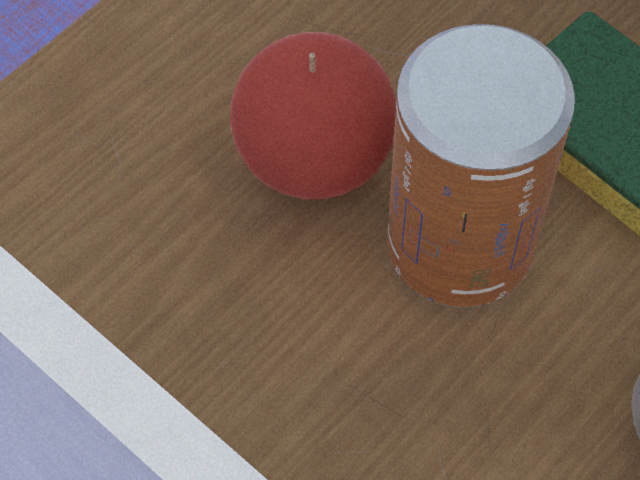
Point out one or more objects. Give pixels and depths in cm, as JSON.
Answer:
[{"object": "can", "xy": [474, 161], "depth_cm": 46.7}]

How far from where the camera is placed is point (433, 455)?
0.538m

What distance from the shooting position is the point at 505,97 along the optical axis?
477 millimetres

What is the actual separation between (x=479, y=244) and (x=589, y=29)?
0.508 feet

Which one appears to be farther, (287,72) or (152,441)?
(287,72)

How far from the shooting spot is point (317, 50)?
1.825 feet

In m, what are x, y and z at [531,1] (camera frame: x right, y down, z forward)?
(0.107, -0.121, 0.654)

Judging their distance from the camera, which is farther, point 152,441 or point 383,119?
point 383,119

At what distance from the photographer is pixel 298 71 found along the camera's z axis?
1.803ft

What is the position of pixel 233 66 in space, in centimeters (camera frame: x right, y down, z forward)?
(-4.3, -8.5, 63.7)

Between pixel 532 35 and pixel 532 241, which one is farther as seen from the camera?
pixel 532 35

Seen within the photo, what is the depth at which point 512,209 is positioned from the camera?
1.628 ft

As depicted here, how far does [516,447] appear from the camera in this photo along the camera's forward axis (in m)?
0.539

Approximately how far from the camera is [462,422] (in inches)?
21.46

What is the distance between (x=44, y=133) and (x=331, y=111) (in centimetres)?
15.6

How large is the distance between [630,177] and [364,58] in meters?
0.130

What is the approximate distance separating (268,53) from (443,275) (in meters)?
0.123

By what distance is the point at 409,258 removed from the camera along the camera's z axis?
1.807 ft
